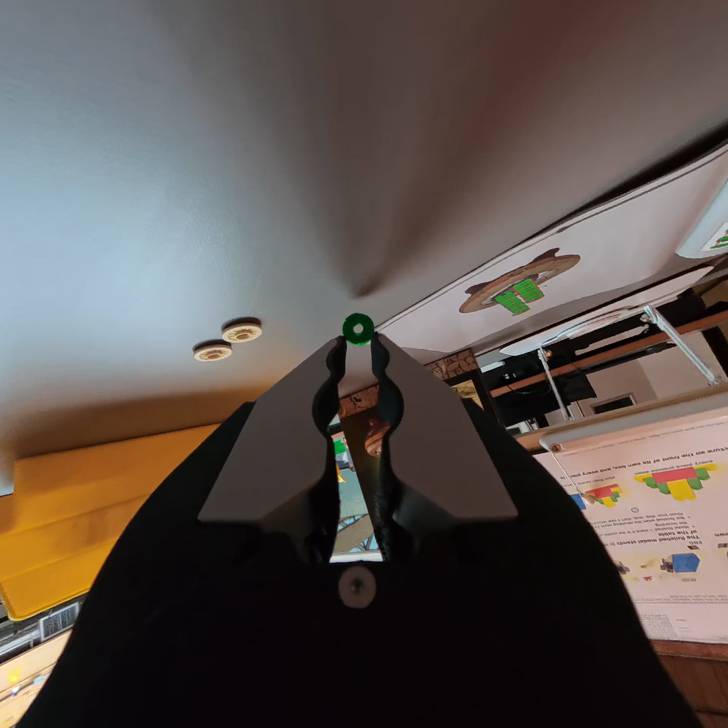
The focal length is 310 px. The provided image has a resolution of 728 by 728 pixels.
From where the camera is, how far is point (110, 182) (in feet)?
0.214

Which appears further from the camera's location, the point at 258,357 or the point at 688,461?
the point at 688,461

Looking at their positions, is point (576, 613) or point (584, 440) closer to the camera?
point (576, 613)

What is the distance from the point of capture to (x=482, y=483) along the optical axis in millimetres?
71

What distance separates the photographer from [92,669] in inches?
1.74

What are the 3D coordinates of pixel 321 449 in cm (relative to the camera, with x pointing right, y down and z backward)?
(-1.1, 2.2, -7.9)

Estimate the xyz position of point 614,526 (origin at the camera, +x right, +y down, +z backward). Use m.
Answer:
(0.310, 0.202, -0.390)

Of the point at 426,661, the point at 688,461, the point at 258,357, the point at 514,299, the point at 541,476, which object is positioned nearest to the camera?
the point at 426,661

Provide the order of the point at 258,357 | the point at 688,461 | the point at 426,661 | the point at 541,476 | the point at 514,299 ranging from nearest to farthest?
1. the point at 426,661
2. the point at 541,476
3. the point at 258,357
4. the point at 514,299
5. the point at 688,461

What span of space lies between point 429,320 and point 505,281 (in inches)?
2.08

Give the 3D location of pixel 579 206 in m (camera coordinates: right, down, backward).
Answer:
(0.092, -0.067, -0.136)

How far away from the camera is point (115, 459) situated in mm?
257

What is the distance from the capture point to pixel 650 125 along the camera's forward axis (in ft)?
0.330

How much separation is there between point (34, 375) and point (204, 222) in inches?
4.35

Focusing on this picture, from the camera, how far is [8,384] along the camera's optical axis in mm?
127

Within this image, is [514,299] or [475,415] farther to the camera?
[514,299]

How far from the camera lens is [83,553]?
22.1cm

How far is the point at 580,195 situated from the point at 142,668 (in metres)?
0.180

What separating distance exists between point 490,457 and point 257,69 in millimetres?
92

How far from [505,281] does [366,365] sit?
0.468 feet

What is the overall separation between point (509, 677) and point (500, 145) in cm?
11.5

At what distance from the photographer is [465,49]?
6.3cm

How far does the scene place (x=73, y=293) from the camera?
0.300 ft
